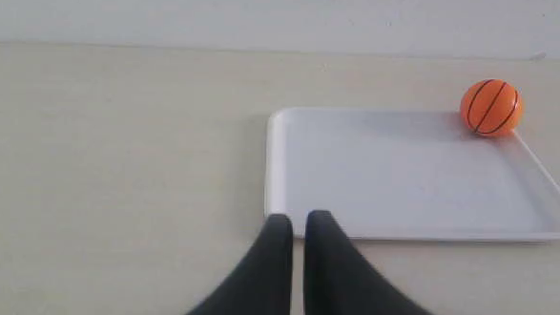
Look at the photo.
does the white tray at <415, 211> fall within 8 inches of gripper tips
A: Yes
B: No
B
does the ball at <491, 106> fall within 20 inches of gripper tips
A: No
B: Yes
B
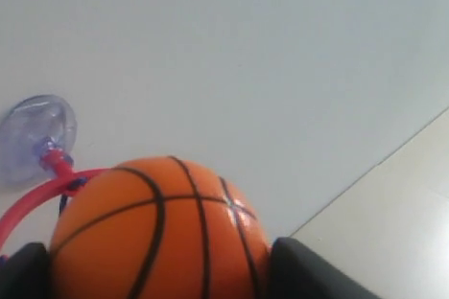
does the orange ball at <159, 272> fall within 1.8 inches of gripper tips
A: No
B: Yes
B
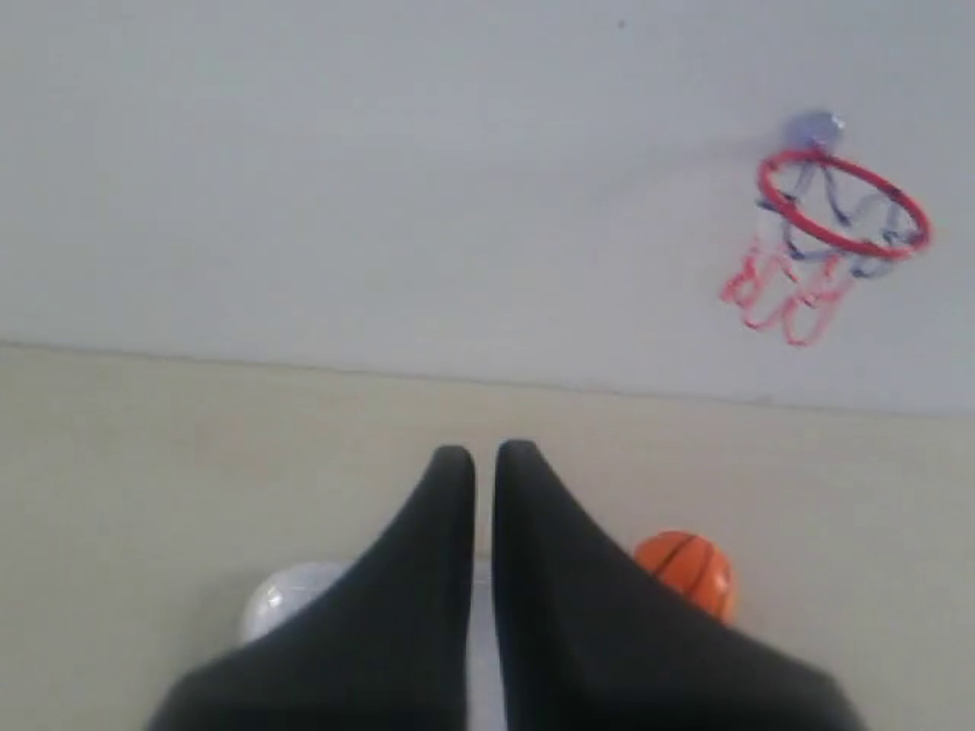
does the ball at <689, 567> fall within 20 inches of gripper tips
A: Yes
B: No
A
